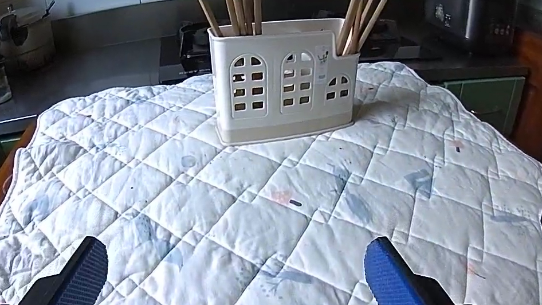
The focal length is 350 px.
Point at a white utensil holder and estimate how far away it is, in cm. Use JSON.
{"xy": [283, 82], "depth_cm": 42.9}
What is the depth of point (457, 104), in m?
0.533
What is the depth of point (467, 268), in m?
0.257
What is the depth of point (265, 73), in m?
0.418
